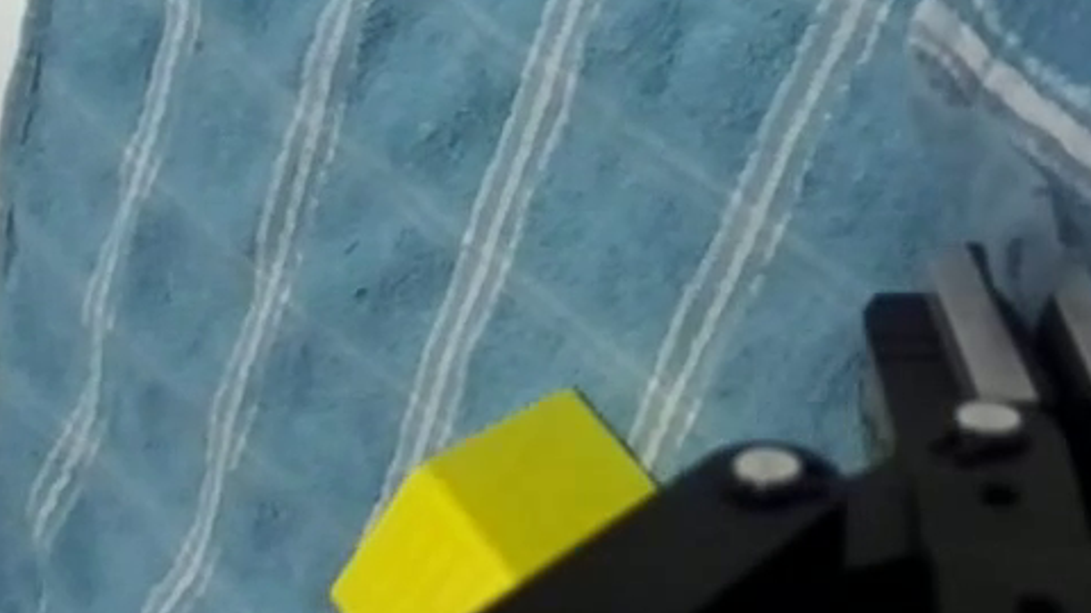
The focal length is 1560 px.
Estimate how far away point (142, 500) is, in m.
0.456
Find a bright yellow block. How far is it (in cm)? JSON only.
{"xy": [523, 486], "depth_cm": 31.7}
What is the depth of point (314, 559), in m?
0.414
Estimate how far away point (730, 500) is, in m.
0.116
